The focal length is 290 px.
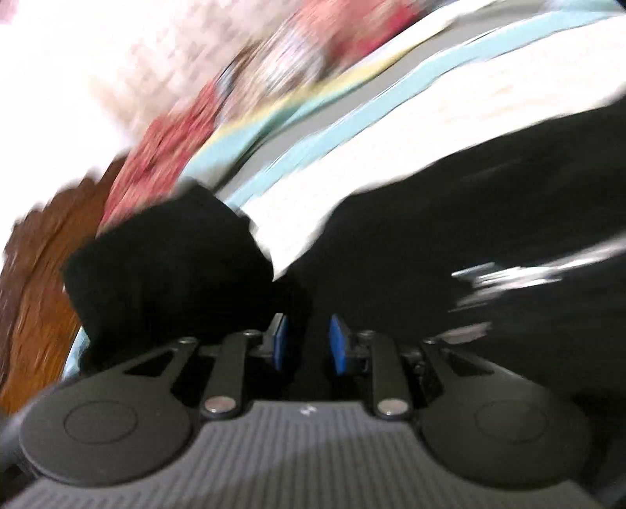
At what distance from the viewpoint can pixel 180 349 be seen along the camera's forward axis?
0.078 m

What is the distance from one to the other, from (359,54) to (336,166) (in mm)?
353

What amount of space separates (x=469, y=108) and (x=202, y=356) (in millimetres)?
276

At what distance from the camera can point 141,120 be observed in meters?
1.309

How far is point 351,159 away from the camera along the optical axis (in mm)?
334

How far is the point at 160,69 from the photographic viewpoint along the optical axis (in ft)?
3.615

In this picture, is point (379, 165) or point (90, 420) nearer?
point (90, 420)

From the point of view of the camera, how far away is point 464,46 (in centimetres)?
26.8

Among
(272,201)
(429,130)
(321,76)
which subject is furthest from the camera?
(321,76)

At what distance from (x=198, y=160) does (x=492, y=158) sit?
2.703ft

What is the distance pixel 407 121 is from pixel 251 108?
0.493 meters

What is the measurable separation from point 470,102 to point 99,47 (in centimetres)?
163.1

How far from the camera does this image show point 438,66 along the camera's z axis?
291 mm

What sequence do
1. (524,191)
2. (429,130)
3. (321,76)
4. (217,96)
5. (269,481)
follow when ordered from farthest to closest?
(217,96)
(321,76)
(429,130)
(524,191)
(269,481)

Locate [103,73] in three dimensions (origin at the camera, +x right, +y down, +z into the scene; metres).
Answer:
(-1.070, -0.928, 1.040)

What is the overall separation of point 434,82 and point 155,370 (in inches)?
14.62

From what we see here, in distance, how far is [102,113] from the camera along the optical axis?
1205 millimetres

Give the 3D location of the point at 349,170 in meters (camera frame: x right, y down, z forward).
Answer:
(0.049, -0.091, 0.323)

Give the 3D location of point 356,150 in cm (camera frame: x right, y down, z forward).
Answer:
(6.0, -12.0, 33.7)

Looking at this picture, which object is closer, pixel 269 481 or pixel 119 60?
pixel 269 481

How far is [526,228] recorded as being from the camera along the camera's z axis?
0.437 ft

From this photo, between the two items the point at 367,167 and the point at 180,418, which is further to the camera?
the point at 367,167

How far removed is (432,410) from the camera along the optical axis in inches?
2.02
